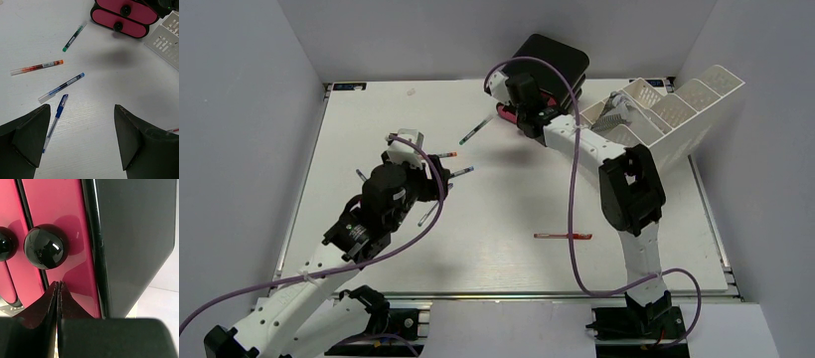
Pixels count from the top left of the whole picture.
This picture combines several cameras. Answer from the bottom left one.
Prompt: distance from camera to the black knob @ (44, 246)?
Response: 11.4 cm.

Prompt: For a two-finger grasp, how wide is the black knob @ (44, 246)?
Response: 2.9 cm.

